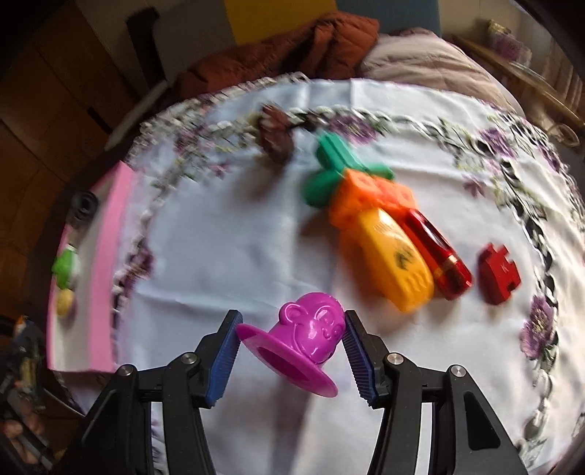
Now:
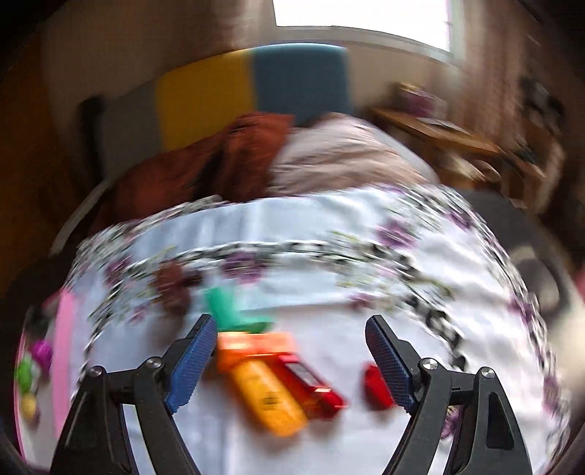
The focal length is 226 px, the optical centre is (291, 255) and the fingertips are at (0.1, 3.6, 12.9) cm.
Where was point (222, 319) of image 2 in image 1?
[345, 158]
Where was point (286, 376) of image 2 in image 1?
[416, 237]
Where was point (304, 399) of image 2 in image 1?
[435, 266]
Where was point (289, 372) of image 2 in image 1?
[421, 232]
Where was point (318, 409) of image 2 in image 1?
[445, 282]
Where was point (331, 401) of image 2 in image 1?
[462, 275]
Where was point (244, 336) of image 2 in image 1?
[373, 179]
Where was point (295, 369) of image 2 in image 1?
[427, 231]
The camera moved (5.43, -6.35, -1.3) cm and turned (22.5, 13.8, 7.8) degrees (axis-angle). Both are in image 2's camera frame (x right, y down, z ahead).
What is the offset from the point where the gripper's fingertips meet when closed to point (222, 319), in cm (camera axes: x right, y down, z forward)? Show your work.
Same point in image 1: (345, 158)
Lens distortion: too large to triangulate
Estimated depth ≈ 18.8 cm
Right of the camera ≈ -6.1 cm
Down from the camera ≈ 5.7 cm
From the fingertips = (right, down, depth) − fingertips = (-6.1, 5.7, 18.8) − (0.1, 3.6, 12.9) = (-6.2, 2.1, 5.9) cm
If I closed now, would that point be between the fingertips? no
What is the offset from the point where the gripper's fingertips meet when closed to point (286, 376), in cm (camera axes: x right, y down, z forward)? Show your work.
Same point in image 1: (416, 237)
Lens distortion: too large to triangulate
Estimated depth ≈ 16.3 cm
Right of the camera ≈ -0.4 cm
Down from the camera ≈ 9.8 cm
From the fingertips = (right, down, depth) − fingertips = (-0.4, 9.8, 16.3) − (0.1, 3.6, 12.9) = (-0.5, 6.2, 3.4) cm
If I closed now, would that point be between the fingertips? no
